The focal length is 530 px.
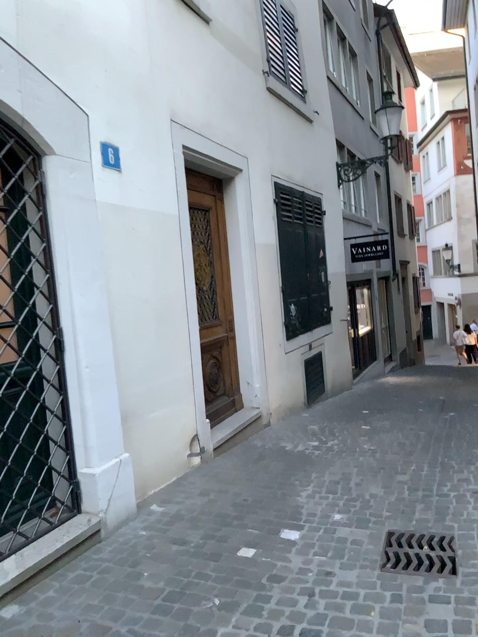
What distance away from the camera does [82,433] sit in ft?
10.5

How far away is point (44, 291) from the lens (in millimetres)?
3188

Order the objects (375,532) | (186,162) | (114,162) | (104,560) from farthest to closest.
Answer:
(186,162)
(114,162)
(375,532)
(104,560)

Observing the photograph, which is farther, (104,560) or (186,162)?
(186,162)

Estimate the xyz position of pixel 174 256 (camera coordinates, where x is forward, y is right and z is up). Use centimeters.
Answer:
(430, -51, 45)

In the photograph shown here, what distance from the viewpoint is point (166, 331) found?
4.14 meters

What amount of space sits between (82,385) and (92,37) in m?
2.18

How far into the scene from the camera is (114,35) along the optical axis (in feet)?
11.7

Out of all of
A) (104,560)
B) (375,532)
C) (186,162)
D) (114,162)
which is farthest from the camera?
(186,162)

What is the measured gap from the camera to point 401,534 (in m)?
3.06

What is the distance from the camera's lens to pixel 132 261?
3703mm

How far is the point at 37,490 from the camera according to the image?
2.95m

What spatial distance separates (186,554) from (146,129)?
9.47 feet

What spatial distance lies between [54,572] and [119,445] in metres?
0.85

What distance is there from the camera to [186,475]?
4.23 metres

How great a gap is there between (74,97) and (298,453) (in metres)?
3.32

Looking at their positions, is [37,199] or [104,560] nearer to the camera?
[104,560]

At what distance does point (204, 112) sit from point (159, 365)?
2352 millimetres

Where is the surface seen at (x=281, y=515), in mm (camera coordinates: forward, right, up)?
(3393, 276, -1297)

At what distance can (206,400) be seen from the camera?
485 cm

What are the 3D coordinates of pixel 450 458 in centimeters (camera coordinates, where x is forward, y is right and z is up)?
(422, 168, -116)

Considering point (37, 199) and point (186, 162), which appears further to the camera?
point (186, 162)

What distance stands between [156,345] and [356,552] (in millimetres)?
1965
